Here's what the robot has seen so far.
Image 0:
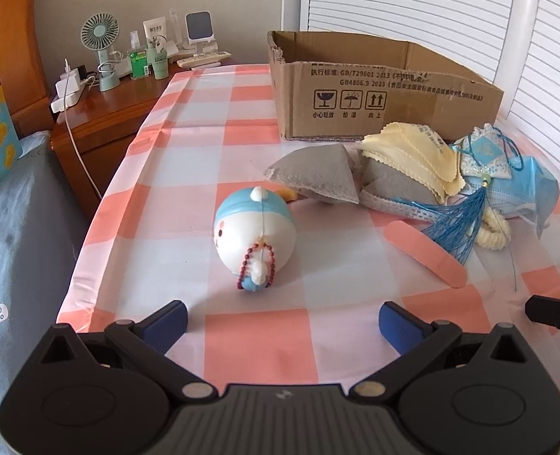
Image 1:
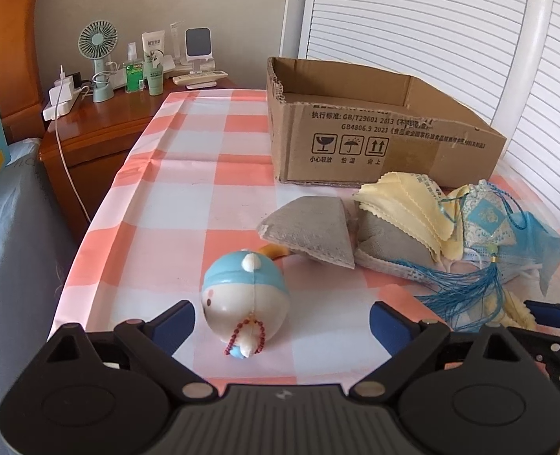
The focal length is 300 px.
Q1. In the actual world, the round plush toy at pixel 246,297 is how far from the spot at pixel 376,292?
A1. About 9.7 cm

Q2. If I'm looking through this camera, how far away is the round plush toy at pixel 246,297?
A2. About 12.7 cm

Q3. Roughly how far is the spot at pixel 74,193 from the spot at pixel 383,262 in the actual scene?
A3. About 56.7 cm

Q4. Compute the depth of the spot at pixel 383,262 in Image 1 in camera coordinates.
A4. About 18.6 cm

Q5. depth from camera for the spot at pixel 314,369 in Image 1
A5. About 14.2 cm

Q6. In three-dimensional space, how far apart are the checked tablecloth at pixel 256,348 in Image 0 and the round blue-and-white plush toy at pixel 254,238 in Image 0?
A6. About 5.4 cm

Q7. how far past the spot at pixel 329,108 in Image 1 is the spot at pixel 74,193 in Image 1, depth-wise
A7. About 26.8 cm

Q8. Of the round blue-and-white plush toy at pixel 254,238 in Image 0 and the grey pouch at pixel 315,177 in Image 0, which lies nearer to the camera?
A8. The round blue-and-white plush toy

